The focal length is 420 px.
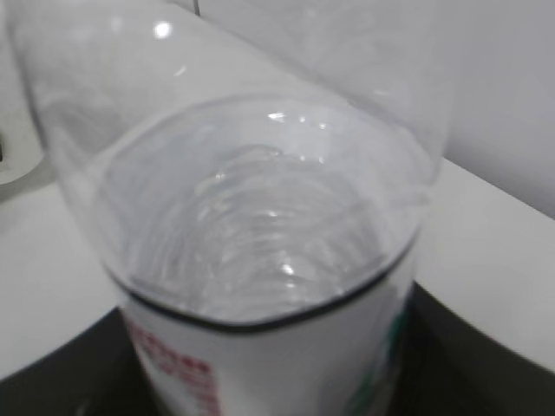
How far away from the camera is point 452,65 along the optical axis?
299mm

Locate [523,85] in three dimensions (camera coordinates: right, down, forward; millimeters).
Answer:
(156, -69, 276)

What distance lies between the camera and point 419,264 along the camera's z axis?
0.287 meters

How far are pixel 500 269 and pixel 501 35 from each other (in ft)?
0.491

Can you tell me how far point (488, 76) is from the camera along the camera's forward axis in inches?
11.29

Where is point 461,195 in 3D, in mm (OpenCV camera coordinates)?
(138, 2, 325)

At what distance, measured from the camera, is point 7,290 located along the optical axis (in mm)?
272

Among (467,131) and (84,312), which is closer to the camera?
(84,312)

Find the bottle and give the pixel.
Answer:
(260, 217)

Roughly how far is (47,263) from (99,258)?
3.4cm

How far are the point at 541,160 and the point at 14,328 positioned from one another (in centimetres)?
36.1

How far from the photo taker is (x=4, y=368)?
24.3 centimetres

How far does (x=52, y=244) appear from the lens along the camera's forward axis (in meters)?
0.294

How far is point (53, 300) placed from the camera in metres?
0.269

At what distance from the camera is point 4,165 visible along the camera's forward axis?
337mm

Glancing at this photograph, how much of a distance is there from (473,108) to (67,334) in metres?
0.308

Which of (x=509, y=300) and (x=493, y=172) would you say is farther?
(x=493, y=172)
